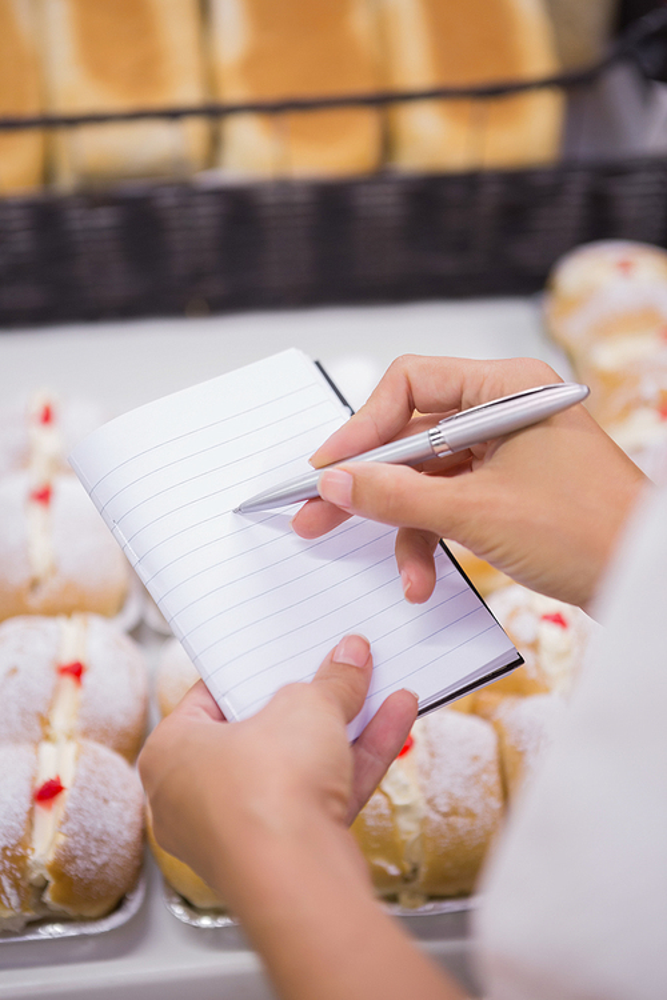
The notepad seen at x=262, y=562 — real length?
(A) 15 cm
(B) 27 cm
(A) 15 cm
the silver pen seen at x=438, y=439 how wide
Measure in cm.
1 cm
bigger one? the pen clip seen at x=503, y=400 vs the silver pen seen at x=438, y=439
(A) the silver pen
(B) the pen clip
(A) the silver pen
